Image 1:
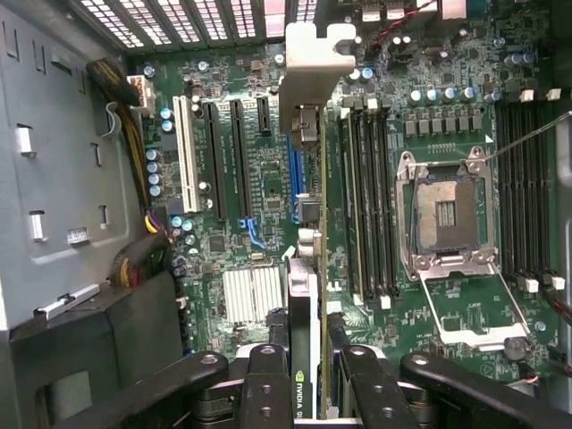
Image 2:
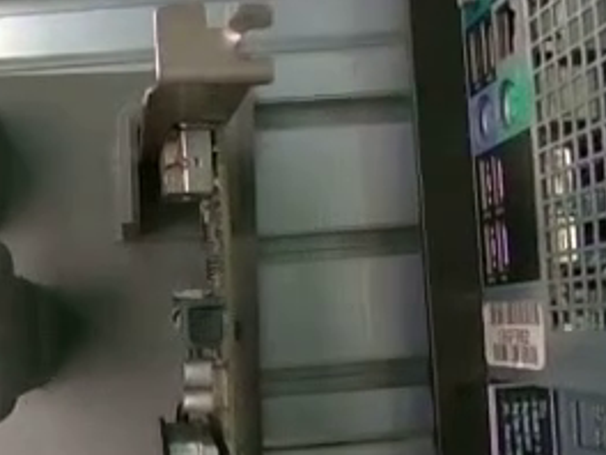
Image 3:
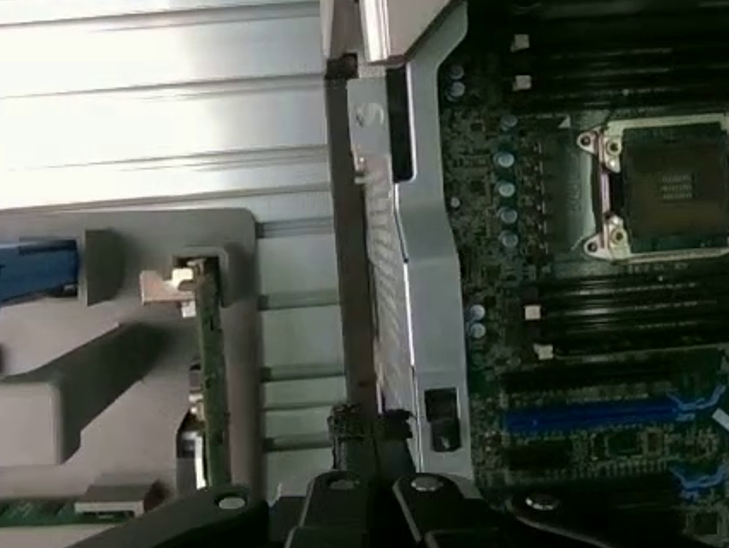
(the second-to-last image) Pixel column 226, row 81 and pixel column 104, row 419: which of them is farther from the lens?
pixel column 104, row 419

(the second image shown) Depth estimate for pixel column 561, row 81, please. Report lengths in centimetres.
21.9

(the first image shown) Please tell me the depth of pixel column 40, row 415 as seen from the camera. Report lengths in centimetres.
14.4

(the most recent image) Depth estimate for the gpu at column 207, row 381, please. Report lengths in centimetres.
29.4

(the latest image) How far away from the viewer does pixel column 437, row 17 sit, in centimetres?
20.5

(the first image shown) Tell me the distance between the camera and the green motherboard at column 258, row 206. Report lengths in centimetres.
27.8

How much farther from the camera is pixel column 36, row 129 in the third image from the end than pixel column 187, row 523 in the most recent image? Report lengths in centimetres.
6.7

